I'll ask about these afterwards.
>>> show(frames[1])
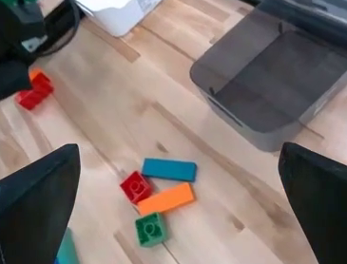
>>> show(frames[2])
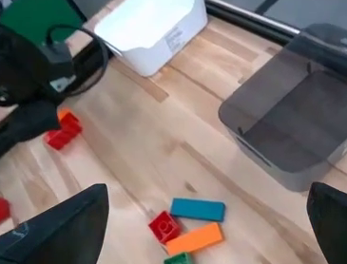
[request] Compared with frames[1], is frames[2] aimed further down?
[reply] No.
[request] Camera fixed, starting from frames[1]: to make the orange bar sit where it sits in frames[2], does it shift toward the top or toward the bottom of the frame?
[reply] Toward the bottom.
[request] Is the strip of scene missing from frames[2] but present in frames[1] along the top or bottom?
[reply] Bottom.
